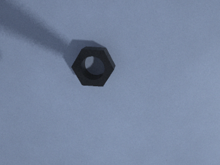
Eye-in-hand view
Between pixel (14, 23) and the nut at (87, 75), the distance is 8 centimetres.
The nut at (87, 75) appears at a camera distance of 19 centimetres.
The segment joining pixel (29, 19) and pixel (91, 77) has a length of 7 centimetres.
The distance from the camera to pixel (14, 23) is 20 centimetres.
